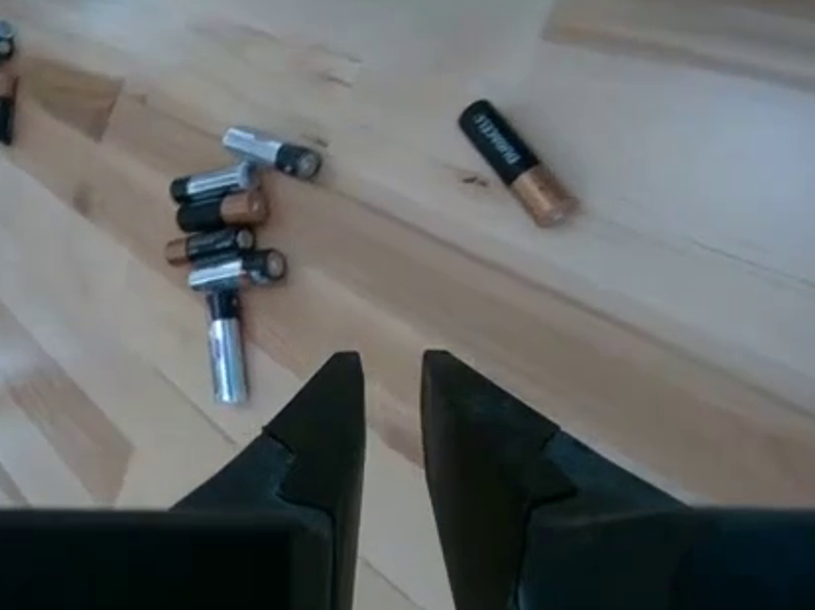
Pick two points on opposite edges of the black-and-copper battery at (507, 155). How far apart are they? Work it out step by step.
True span ~ 5.0 cm
Endpoints: (467, 108), (562, 219)
Apparent span = sqrt((562 - 467)**2 + (219 - 108)**2) = 146 px
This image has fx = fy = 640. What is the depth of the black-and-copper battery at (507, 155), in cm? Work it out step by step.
Distance from the camera = focal length * true span / apparent span = 640 * 5.0 / 146 = 21.9 cm
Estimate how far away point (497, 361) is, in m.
0.217
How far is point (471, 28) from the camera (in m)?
0.232
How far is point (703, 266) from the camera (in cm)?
18.1
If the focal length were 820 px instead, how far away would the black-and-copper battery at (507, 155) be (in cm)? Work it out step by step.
Distance from the camera = focal length * true span / apparent span = 820 * 5.0 / 146 = 28.1 cm
